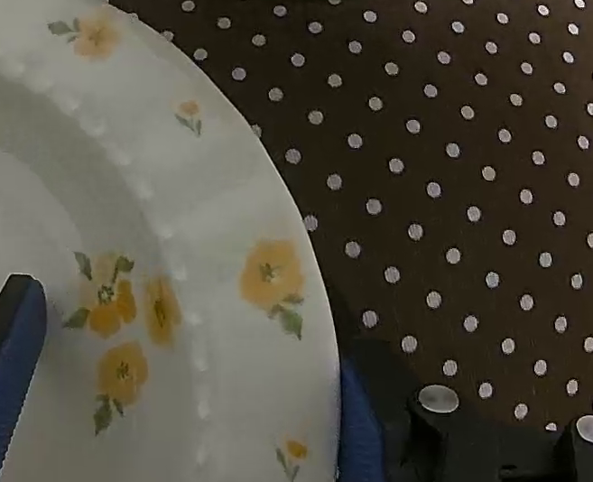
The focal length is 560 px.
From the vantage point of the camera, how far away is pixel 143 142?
0.331 feet

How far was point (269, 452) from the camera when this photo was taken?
9.0cm

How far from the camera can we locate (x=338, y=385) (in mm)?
93

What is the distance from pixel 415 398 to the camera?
8.4cm

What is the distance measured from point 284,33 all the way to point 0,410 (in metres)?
0.114

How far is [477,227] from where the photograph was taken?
135 millimetres

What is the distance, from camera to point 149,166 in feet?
0.328

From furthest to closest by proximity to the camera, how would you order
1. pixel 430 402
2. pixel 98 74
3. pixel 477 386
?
pixel 477 386
pixel 98 74
pixel 430 402

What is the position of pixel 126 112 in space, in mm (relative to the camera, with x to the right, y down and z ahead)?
(-33, -25, 102)

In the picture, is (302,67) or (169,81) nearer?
(169,81)

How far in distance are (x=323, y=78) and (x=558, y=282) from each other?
0.082 metres

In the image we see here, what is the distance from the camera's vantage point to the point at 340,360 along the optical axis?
95 millimetres

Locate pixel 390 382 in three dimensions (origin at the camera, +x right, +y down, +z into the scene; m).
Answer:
(0.016, 0.023, 0.089)

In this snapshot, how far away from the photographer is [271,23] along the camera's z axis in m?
0.142

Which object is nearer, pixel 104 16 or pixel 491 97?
pixel 104 16

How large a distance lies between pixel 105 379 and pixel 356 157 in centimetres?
7.8

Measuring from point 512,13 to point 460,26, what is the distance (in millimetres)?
19

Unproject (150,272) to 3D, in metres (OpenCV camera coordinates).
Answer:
(-0.027, 0.006, 0.102)

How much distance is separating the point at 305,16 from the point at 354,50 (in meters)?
0.016

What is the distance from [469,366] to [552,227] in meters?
0.041

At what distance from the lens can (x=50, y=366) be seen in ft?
0.376

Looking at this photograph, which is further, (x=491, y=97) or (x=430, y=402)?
(x=491, y=97)

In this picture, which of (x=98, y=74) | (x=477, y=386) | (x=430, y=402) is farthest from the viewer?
(x=477, y=386)
